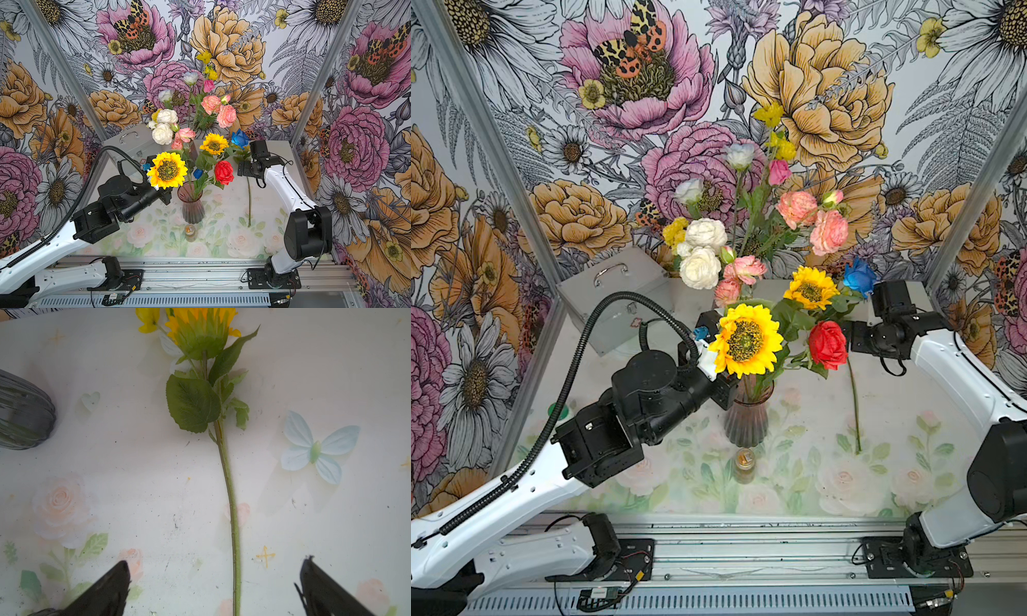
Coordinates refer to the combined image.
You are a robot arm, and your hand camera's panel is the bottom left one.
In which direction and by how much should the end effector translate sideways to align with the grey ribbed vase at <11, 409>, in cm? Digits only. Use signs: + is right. -28.1
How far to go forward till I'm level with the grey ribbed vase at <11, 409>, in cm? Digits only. 18.3
